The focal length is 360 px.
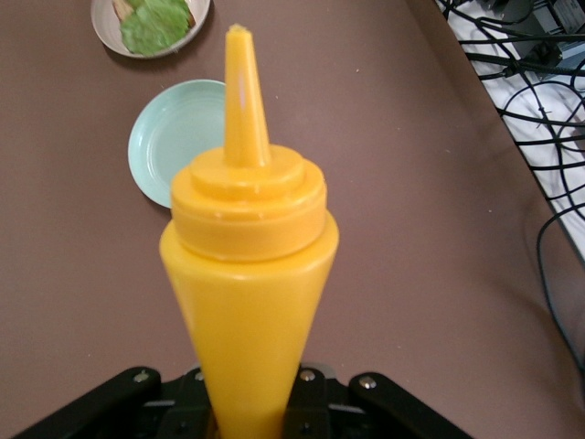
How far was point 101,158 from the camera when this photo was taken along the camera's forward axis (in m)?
0.545

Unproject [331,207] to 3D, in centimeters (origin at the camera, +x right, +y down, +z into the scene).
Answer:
(5.0, -1.9, 48.7)

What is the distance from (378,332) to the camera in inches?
17.56

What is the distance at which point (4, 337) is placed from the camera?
0.501 m

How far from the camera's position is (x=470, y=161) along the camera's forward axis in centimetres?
47.9

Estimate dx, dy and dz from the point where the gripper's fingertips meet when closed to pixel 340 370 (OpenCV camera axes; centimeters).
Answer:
(6.8, 12.8, 27.7)

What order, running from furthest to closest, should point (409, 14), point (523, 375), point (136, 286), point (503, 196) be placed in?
1. point (409, 14)
2. point (136, 286)
3. point (503, 196)
4. point (523, 375)

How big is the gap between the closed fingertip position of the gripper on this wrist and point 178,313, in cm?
35.6

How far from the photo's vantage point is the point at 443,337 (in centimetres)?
43.7

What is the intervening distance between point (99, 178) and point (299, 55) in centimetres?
36.1

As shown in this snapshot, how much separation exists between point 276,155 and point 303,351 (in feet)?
1.337

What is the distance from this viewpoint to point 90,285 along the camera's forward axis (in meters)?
0.503

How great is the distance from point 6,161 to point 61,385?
362 millimetres

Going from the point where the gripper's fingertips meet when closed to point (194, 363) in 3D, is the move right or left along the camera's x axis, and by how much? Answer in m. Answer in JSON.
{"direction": "left", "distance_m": 0.122}

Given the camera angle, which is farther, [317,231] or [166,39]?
[166,39]

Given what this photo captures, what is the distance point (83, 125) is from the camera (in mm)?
561

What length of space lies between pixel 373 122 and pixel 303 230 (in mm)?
463

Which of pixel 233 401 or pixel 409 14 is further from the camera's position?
pixel 409 14

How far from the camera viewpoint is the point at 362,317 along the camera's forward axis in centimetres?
45.2

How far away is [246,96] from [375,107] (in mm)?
474

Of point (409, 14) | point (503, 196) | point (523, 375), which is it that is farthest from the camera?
point (409, 14)

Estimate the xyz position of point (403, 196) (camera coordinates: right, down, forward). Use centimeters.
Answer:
(14.7, -3.4, 47.9)

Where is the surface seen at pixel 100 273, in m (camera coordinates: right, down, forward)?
(-0.280, 0.075, 0.505)

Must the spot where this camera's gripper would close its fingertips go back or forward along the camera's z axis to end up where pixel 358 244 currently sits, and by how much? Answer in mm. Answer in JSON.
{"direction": "forward", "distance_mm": 308}

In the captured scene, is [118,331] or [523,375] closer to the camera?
[523,375]

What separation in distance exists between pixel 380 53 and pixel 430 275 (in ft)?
1.094

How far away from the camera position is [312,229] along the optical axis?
0.082 meters
